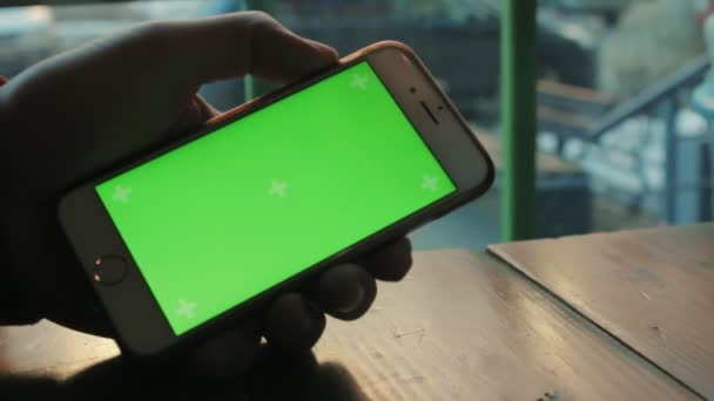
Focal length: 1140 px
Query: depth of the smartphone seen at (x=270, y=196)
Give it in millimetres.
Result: Somewhere near 383 millimetres.
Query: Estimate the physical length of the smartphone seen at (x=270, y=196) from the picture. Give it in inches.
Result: Around 5.4 inches long.
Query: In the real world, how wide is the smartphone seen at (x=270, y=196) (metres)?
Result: About 0.062 metres.
